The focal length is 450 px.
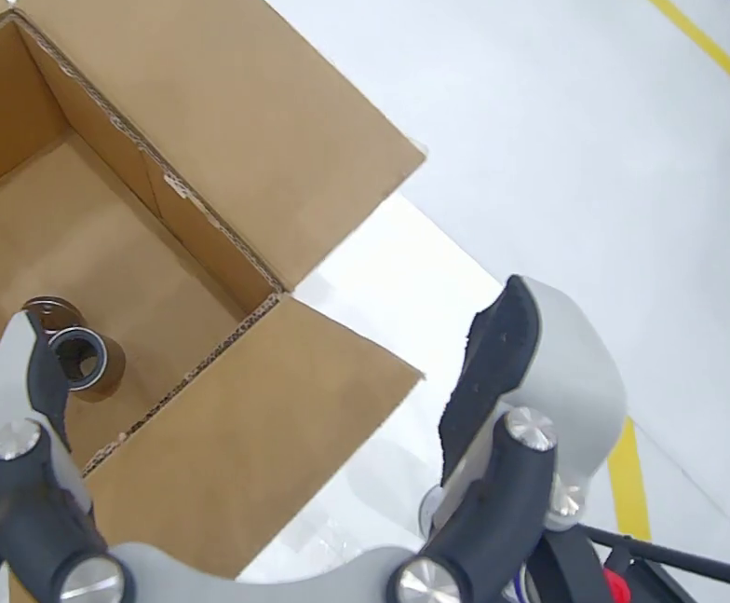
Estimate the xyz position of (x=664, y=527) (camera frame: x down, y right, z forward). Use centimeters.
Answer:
(56.9, 75.2, 122.6)

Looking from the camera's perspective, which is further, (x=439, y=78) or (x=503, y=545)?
(x=439, y=78)

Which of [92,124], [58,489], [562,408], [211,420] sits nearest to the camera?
[58,489]

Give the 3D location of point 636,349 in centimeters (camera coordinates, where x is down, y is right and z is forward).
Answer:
(13.4, 73.5, 134.1)

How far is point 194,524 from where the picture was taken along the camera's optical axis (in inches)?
7.58

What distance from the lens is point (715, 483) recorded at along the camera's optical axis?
1.308 m

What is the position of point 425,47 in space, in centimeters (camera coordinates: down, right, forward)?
(-79.1, 18.4, 140.2)

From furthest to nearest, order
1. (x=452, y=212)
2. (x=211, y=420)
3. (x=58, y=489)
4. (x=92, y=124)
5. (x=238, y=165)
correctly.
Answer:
(x=452, y=212) > (x=92, y=124) > (x=238, y=165) > (x=211, y=420) > (x=58, y=489)

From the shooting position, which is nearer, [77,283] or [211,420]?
[211,420]

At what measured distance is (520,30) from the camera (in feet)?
5.017

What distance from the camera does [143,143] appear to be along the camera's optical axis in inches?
11.19

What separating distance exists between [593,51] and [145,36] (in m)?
1.757

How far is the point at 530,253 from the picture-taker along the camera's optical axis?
1.321 m

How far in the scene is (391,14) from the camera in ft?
4.584

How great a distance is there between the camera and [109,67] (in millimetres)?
273

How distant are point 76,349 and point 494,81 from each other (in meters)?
1.470

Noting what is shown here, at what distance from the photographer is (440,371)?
488 millimetres

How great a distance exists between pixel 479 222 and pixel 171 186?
1.109m

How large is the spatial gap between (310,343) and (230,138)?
0.142m

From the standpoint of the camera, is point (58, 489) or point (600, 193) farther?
point (600, 193)

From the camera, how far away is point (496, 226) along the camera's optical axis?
131.1 cm

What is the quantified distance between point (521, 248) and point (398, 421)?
97.4cm

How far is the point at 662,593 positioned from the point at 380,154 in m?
0.854
